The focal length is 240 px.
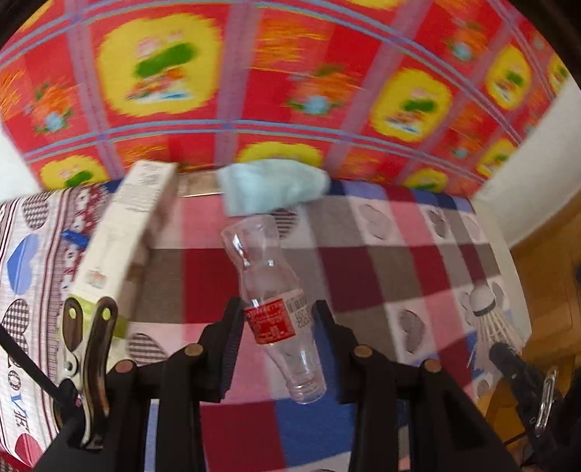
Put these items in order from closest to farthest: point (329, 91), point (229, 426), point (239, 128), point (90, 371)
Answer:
1. point (90, 371)
2. point (229, 426)
3. point (329, 91)
4. point (239, 128)

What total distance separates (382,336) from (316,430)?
0.411 ft

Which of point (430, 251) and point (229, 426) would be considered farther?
point (430, 251)

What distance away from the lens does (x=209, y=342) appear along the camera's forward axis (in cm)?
7.9

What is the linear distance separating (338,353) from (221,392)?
0.139ft

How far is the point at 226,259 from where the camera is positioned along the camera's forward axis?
0.236 meters

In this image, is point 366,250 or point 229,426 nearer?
point 229,426

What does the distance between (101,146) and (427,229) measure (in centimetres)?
47.4

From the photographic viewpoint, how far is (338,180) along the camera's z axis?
0.341 metres

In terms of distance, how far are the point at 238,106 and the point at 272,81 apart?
1.74 inches

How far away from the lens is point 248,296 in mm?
103

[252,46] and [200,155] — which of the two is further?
[200,155]

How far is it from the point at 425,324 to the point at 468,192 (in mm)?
375

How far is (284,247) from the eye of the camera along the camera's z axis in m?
0.262

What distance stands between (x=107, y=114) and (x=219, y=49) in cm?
13.1

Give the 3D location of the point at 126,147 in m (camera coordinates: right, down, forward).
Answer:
(-0.185, -0.104, 0.211)

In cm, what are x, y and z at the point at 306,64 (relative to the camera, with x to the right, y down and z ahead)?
(1.8, -16.3, 18.3)

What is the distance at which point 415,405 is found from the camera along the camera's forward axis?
0.179 feet

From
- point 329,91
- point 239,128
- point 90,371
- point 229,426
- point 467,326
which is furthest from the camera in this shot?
point 467,326

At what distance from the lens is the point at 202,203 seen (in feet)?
0.856

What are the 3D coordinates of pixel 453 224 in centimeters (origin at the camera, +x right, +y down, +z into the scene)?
(31.7, -2.6, 38.3)

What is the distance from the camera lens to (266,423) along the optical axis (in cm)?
16.4

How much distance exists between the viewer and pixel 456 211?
409 millimetres
